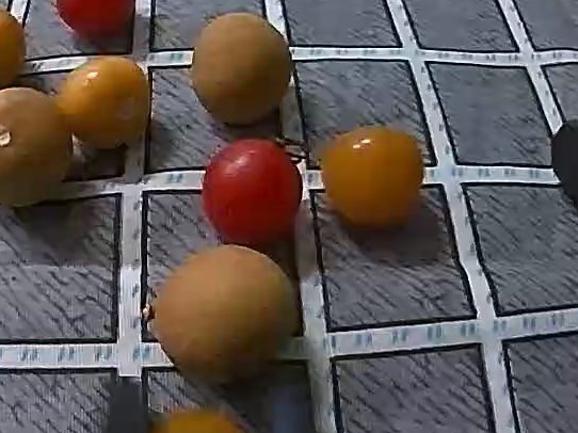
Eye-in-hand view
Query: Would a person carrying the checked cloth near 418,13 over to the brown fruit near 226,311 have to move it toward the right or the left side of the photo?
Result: left
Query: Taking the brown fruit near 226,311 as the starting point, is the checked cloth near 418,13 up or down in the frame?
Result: up
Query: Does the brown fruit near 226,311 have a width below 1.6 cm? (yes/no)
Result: No.
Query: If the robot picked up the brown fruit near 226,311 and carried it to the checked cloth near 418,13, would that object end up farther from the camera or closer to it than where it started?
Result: farther
